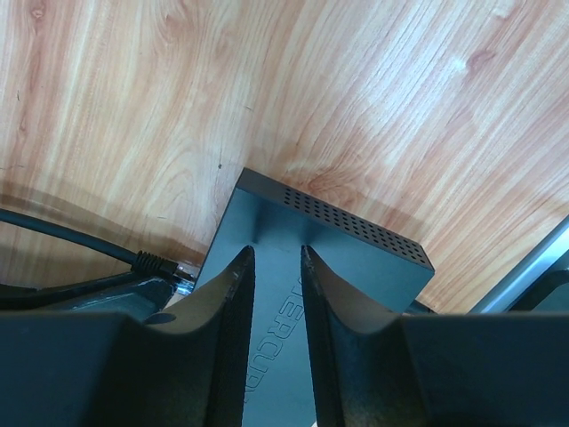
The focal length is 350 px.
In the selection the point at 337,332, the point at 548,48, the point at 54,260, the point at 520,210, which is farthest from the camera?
the point at 54,260

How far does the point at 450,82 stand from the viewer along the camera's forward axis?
14.4cm

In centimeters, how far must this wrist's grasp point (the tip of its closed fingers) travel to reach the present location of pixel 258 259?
1.7

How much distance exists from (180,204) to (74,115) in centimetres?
6.4

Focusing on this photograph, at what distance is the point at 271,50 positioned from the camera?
144mm

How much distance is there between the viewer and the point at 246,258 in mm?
130

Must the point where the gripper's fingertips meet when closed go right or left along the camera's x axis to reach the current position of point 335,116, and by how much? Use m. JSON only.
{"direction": "right", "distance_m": 0.026}

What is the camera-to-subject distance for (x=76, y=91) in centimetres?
15.6

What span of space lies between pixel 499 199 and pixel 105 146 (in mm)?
193

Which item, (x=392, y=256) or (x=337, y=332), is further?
(x=392, y=256)

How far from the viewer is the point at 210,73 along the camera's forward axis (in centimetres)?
14.9

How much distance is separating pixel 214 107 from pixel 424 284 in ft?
0.42

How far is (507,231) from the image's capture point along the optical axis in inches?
6.77

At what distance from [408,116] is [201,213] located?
110 millimetres

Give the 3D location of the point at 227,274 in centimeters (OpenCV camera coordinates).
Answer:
(-1.7, 2.0, 11.2)

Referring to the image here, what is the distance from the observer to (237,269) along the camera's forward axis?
117 millimetres

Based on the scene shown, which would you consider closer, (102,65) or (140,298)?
(102,65)

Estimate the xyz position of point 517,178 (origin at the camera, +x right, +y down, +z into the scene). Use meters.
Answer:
(0.111, -0.016, 0.160)

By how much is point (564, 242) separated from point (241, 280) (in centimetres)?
16.9

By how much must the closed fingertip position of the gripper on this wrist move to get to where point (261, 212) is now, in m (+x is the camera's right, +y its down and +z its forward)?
(-0.007, -0.020, 0.003)

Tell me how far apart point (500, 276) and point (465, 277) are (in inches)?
0.73

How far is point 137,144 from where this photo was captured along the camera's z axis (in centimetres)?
16.6

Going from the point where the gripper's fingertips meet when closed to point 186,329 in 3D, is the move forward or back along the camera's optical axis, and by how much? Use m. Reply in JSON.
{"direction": "back", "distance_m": 0.084}

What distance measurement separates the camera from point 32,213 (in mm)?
186

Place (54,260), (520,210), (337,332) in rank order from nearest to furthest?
(337,332) → (520,210) → (54,260)

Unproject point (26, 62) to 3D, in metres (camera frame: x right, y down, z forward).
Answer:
(-0.114, -0.067, 0.152)
